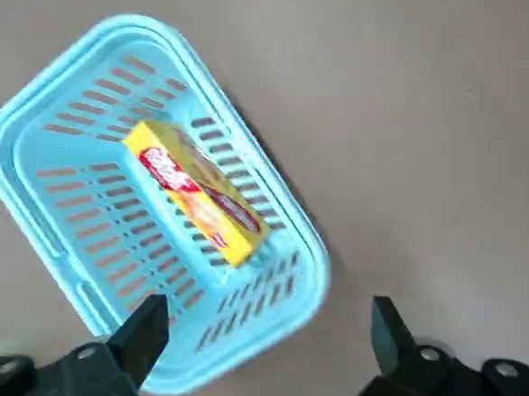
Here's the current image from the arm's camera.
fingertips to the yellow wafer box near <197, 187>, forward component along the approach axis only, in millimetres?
250 mm
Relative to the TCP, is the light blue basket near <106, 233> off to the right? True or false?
False
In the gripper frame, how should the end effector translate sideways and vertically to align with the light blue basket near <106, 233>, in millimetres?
209 mm left / 33 mm down
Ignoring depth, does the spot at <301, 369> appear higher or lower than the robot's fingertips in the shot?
Lower
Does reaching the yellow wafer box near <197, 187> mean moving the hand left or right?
Left
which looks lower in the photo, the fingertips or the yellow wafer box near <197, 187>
The fingertips
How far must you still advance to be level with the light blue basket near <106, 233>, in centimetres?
24.3 cm
